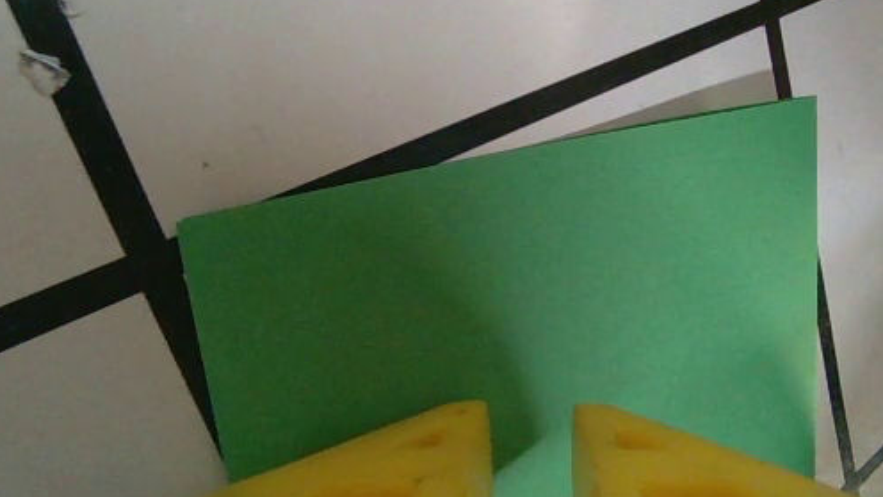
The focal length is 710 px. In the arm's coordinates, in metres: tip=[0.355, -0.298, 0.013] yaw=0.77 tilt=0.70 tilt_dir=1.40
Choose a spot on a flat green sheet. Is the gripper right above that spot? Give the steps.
Flat green sheet: pixel (536, 248)
Where the gripper would land: (519, 432)
Offset right in the picture ≈ 0.002 m
Offset up in the picture ≈ 0.025 m
Picture right, in the arm's axes = (cos(yaw), sin(yaw)) = (cos(0.77), sin(0.77)) = (0.718, 0.696)
Picture up, in the arm's axes = (-sin(yaw), cos(yaw)) = (-0.696, 0.718)
Move = offset right · picture right + offset up · picture up = 0.002 · (0.718, 0.696) + 0.025 · (-0.696, 0.718) = (-0.016, 0.019) m
New position = tip + move = (0.355, -0.298) + (-0.016, 0.019) = (0.339, -0.279) m
Length of the move = √((-0.016)² + 0.019²) = 0.025 m
Lined up (within 0.02 m)? 0.025 ≥ 0.02, so no
